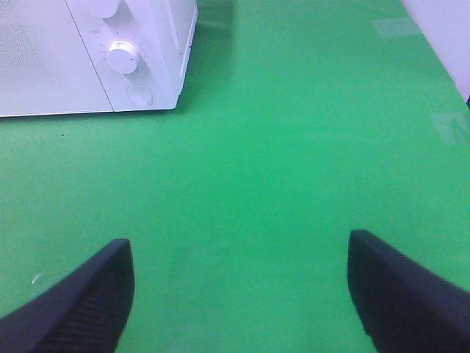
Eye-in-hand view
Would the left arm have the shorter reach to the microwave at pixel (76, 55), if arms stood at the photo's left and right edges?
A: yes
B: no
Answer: A
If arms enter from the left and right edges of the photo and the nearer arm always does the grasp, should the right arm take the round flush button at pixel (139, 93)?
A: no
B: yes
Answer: A
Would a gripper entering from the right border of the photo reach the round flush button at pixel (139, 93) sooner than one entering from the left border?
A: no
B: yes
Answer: A
